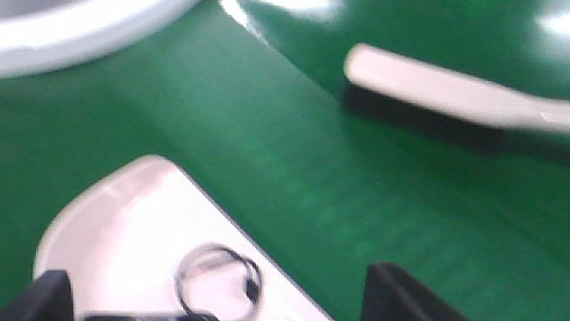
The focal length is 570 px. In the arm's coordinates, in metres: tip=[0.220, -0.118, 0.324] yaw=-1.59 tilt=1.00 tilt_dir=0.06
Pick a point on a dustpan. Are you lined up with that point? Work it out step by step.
Dustpan: pixel (141, 245)
Spot straight below the gripper: below the image
Offset right in the image ≈ -0.092 m
Offset up in the image ≈ 0.171 m
Image right, in the arm's axes = (cos(yaw), sin(yaw)) = (cos(-1.59), sin(-1.59)) = (-0.019, -1.000)
Image up, in the arm's axes = (-sin(yaw), cos(yaw)) = (1.000, -0.019)
Move = offset right · image right + offset up · image up = -0.092 · (-0.019, -1.000) + 0.171 · (1.000, -0.019) = (0.173, 0.089) m
New position = tip + move = (0.220, -0.118) + (0.173, 0.089) = (0.393, -0.029) m
Length of the move = √(0.173² + 0.089²) = 0.195 m
Lined up (within 0.02 m)? 0.195 ≥ 0.02, so no
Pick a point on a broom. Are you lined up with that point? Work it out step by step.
Broom: pixel (465, 100)
Spot straight below the gripper: below the image
Offset right in the image ≈ 0.179 m
Offset up in the image ≈ 0.264 m
Image right, in the arm's axes = (cos(yaw), sin(yaw)) = (cos(-1.59), sin(-1.59)) = (-0.019, -1.000)
Image up, in the arm's axes = (-sin(yaw), cos(yaw)) = (1.000, -0.019)
Move = offset right · image right + offset up · image up = 0.179 · (-0.019, -1.000) + 0.264 · (1.000, -0.019) = (0.261, -0.184) m
New position = tip + move = (0.220, -0.118) + (0.261, -0.184) = (0.481, -0.302) m
Length of the move = √(0.261² + (-0.184)²) = 0.319 m
Lined up (within 0.02 m)? 0.319 ≥ 0.02, so no
